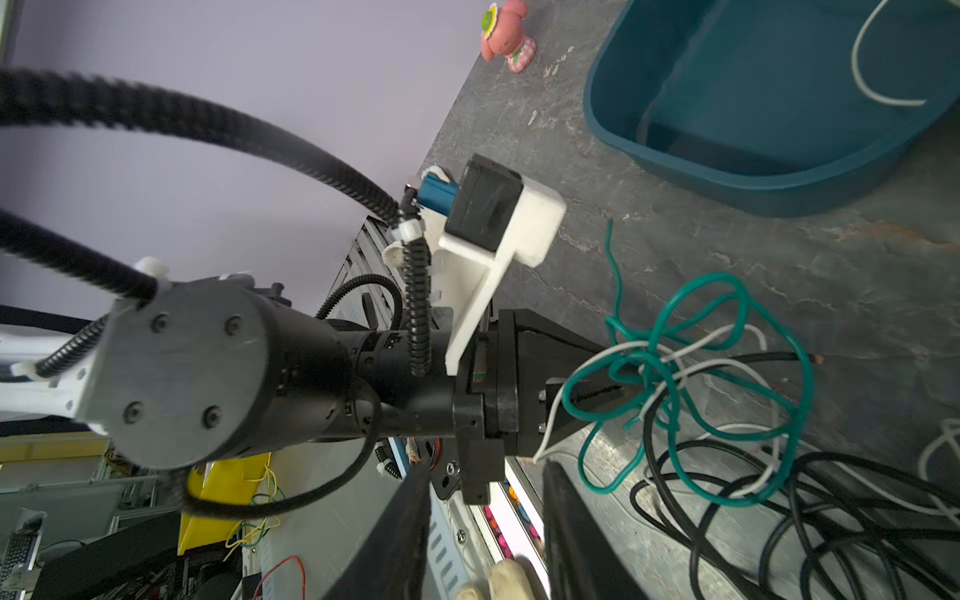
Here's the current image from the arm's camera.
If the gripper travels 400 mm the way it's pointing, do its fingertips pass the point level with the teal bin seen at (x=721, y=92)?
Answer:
Yes.
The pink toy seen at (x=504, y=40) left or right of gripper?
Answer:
right
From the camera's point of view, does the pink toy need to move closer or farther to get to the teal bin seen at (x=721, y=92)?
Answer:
closer
